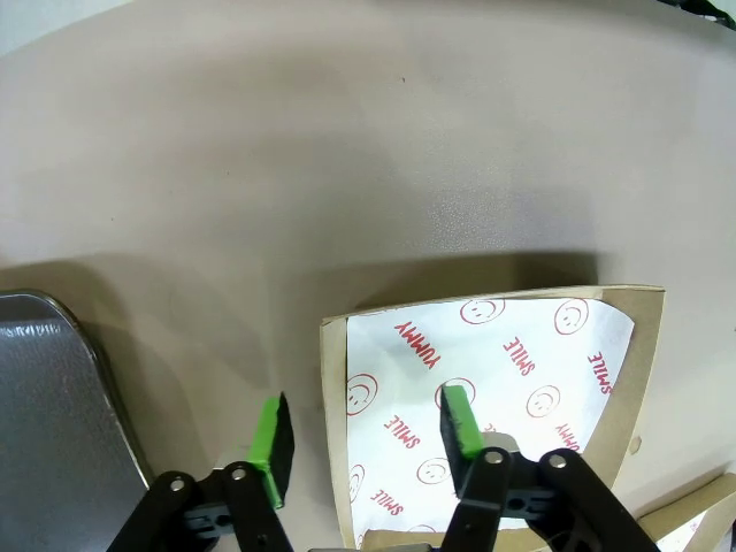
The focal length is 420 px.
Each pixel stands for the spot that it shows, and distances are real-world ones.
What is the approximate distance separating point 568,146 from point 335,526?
209 mm

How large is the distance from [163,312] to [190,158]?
0.199 ft

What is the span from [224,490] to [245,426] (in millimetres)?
79

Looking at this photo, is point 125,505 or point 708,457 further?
point 708,457

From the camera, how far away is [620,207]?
0.15 meters

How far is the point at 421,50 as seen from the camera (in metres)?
0.13

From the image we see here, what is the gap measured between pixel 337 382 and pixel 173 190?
3.74 inches

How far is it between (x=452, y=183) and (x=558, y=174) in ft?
0.15

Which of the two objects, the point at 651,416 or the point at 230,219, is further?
the point at 651,416

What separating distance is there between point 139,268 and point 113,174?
3.8 cm

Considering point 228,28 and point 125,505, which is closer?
point 228,28

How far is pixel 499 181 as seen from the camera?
14.8 cm

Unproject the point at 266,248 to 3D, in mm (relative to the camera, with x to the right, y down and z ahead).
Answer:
(-37, -12, 148)

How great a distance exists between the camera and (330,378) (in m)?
0.15

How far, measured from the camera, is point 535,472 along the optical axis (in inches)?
3.68

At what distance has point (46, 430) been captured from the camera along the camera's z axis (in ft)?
0.52

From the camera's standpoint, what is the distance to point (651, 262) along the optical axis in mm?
163

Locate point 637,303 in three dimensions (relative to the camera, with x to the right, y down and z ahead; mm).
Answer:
(112, 9, 148)

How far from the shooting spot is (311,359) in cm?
16.1

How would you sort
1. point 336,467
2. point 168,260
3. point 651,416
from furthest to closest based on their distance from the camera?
point 651,416
point 336,467
point 168,260

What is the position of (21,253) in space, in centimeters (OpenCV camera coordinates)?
(-15.3, -1.2, 13.8)

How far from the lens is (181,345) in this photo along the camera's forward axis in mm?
155

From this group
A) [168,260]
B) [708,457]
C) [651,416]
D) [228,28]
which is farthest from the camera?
[708,457]
